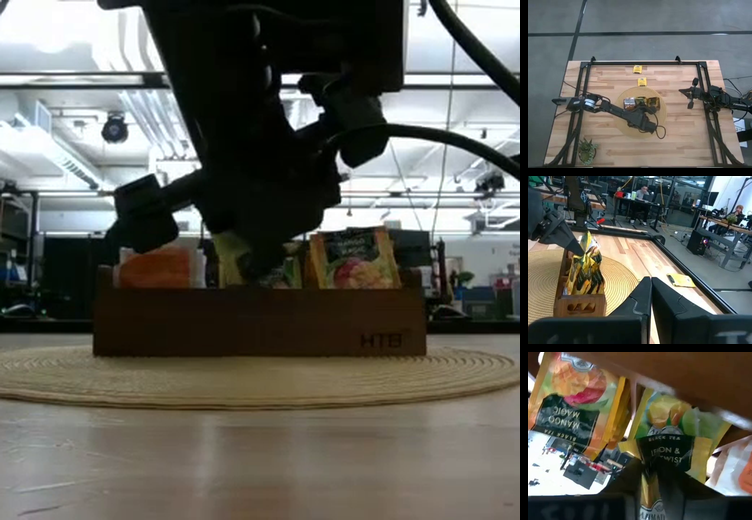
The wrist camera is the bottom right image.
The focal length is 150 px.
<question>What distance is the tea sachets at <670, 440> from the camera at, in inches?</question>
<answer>3.8</answer>
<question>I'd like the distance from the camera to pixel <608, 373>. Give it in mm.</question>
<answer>97</answer>
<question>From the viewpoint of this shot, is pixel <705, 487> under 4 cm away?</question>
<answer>no</answer>
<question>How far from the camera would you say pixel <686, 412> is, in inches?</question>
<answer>3.7</answer>
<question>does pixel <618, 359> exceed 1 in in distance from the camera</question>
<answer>yes</answer>
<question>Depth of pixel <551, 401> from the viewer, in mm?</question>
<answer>103</answer>
